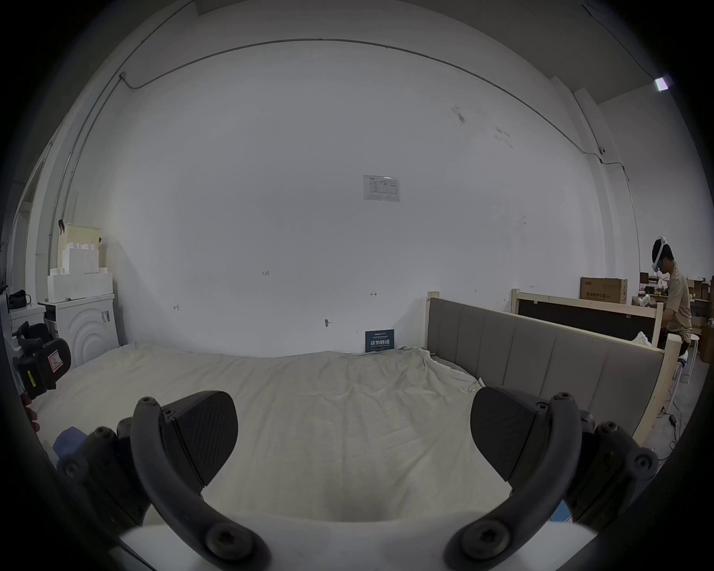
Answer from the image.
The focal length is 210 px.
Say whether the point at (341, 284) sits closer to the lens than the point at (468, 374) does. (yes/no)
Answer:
no
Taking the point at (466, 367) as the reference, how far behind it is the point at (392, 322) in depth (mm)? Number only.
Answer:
487
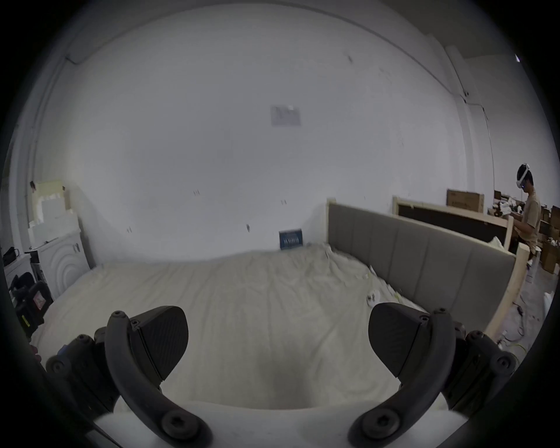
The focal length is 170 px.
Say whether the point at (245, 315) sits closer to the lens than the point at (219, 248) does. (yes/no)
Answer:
yes
